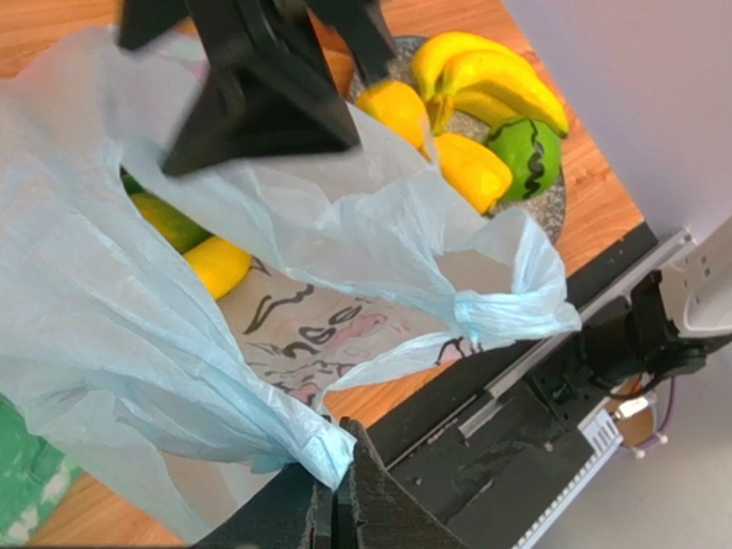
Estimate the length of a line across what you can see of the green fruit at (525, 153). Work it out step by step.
Real span ≈ 7.2 cm
Endpoints: (515, 120), (538, 193)
Span in pixels = sqrt((538 - 515)^2 + (193 - 120)^2) = 77 px
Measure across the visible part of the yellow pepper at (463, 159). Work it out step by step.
Real span ≈ 7.9 cm
Endpoints: (439, 135), (500, 196)
Span in pixels = sqrt((500 - 439)^2 + (196 - 135)^2) = 86 px
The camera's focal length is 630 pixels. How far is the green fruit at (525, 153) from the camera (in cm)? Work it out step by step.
Distance = focal length * real span / span in pixels = 630 * 7.2 / 77 = 58.9 cm
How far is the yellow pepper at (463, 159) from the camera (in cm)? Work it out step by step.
Distance = focal length * real span / span in pixels = 630 * 7.9 / 86 = 57.9 cm
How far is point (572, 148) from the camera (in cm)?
77.0
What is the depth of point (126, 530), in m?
0.400
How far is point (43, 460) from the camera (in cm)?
36.4
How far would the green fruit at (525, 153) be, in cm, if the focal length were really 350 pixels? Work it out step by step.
Distance = focal length * real span / span in pixels = 350 * 7.2 / 77 = 32.7 cm
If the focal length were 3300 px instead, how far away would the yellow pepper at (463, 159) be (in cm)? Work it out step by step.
Distance = focal length * real span / span in pixels = 3300 * 7.9 / 86 = 303.1 cm
